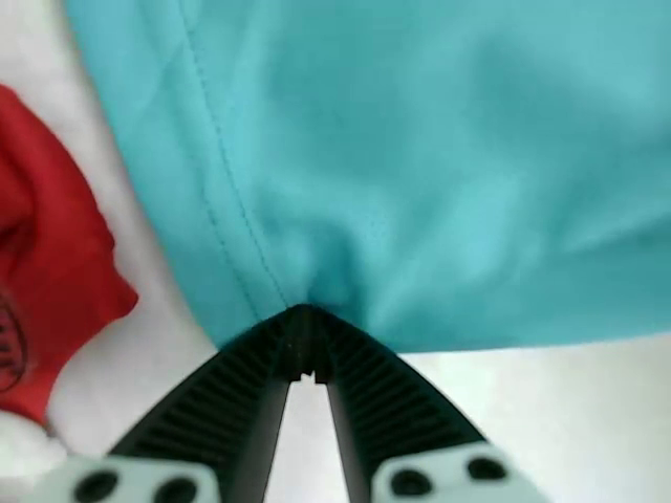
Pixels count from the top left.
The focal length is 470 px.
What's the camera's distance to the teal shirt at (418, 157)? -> 4.3 inches
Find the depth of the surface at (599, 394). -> 5.1 inches
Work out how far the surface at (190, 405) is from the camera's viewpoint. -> 3.6 inches
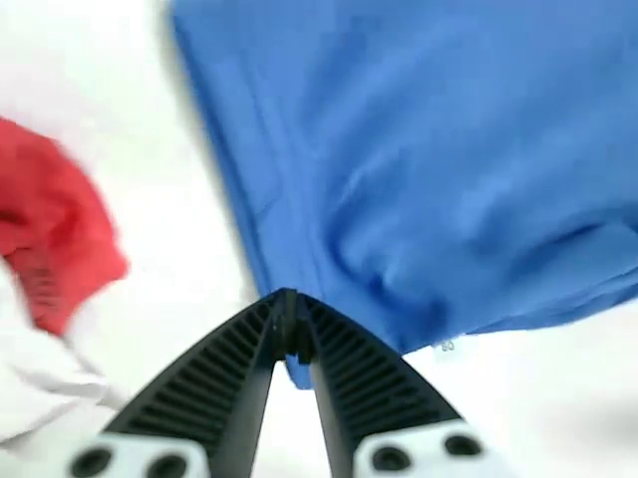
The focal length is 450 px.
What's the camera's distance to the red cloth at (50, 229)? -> 6.1 inches
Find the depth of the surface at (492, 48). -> 5.7 inches
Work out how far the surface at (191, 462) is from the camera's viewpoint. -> 2.8 inches
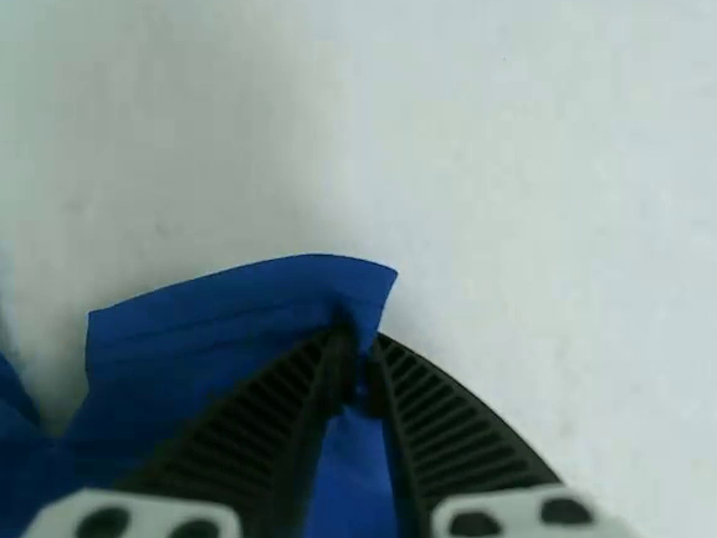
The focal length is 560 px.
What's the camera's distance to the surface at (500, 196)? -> 7.5 inches
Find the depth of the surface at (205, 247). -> 7.7 inches
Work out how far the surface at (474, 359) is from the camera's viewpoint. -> 7.8 inches
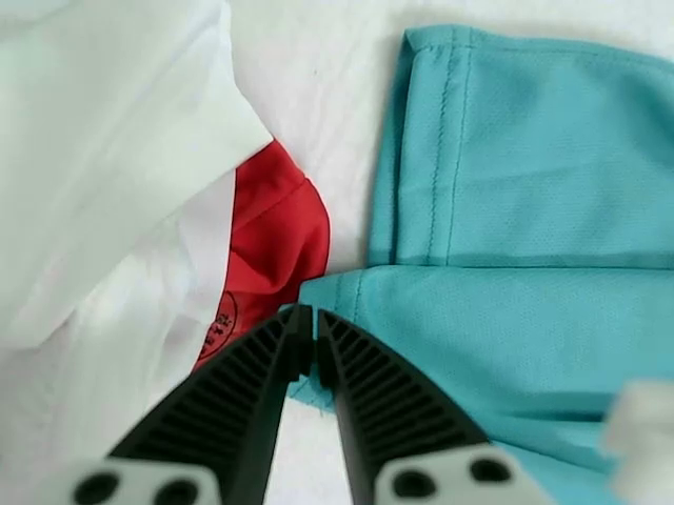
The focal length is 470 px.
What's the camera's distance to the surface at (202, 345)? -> 6.0 inches
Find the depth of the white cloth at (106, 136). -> 4.9 inches
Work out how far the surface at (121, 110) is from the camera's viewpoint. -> 4.9 inches
